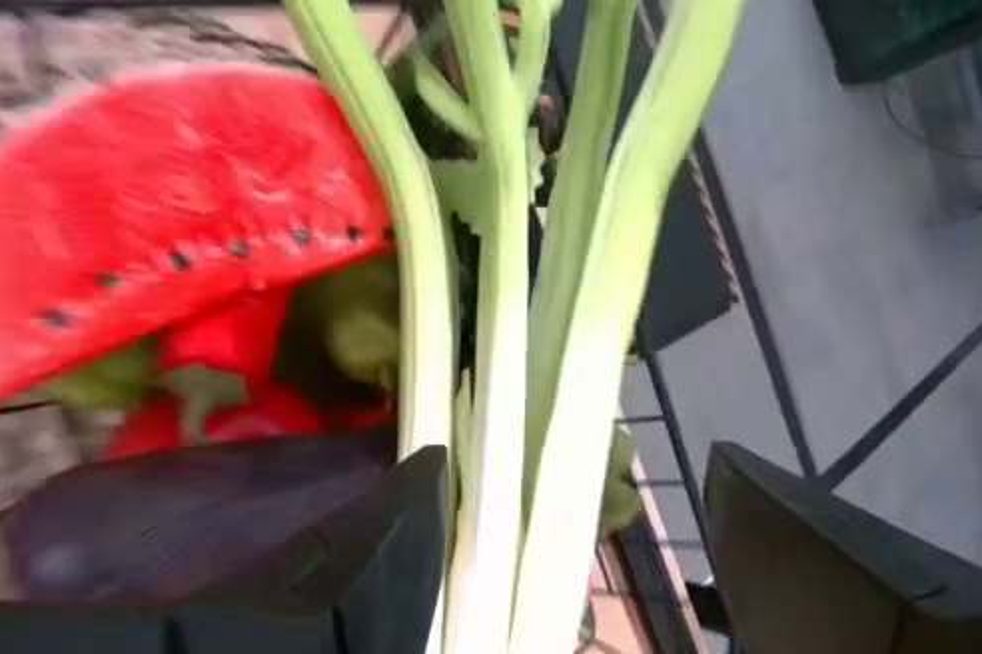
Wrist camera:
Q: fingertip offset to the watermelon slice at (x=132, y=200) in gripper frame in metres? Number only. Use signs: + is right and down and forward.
(-0.113, -0.036, 0.081)
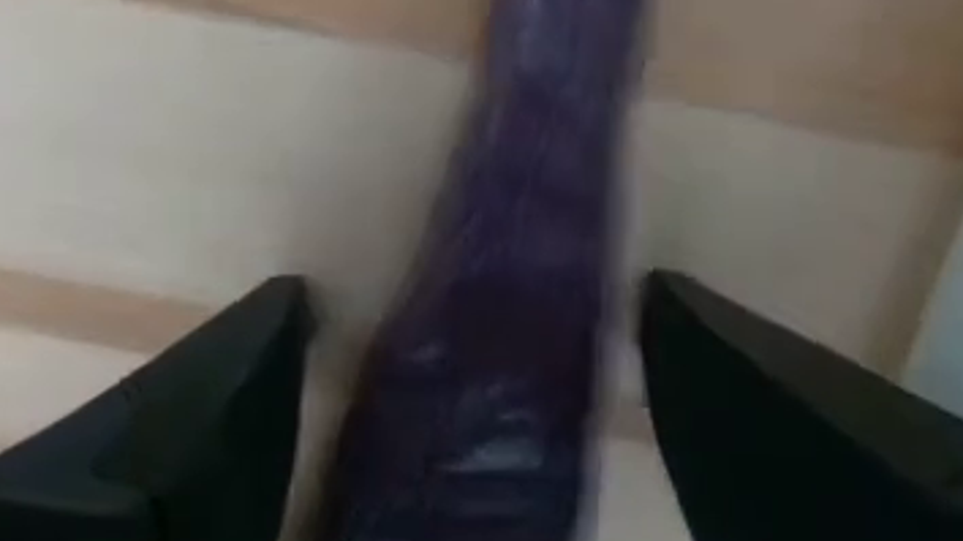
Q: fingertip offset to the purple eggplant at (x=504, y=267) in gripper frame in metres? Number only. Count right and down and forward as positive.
(0.002, -0.013, -0.013)
